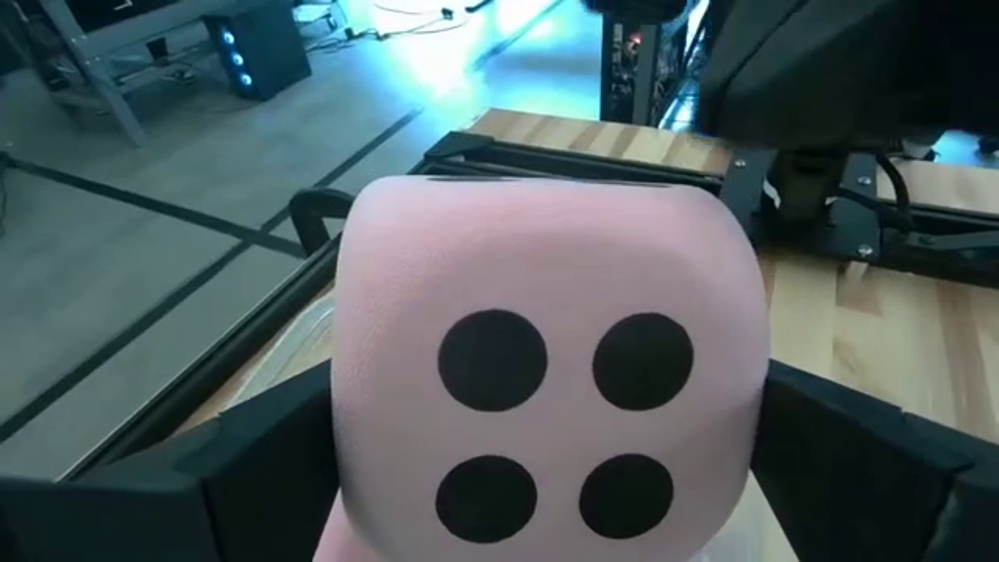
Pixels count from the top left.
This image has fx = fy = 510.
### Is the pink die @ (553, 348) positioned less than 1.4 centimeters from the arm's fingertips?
nope

